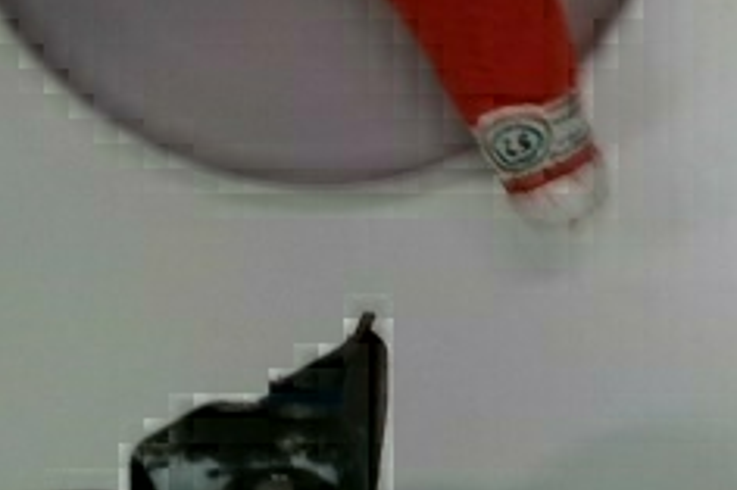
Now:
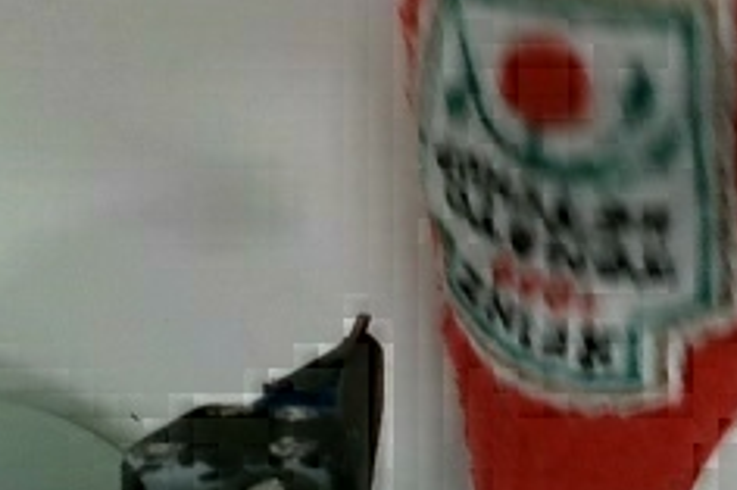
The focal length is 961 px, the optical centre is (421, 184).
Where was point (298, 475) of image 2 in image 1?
on the gripper
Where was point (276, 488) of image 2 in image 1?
on the gripper
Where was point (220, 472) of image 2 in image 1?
on the gripper
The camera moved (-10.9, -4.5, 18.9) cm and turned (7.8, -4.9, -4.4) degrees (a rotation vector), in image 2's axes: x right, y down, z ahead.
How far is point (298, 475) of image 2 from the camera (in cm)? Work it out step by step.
Same point in image 1: it moves with the camera, so can't triangulate
Estimated depth ≈ 10.4 cm
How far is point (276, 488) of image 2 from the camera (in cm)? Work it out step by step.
Same point in image 1: it moves with the camera, so can't triangulate
Estimated depth ≈ 10.1 cm
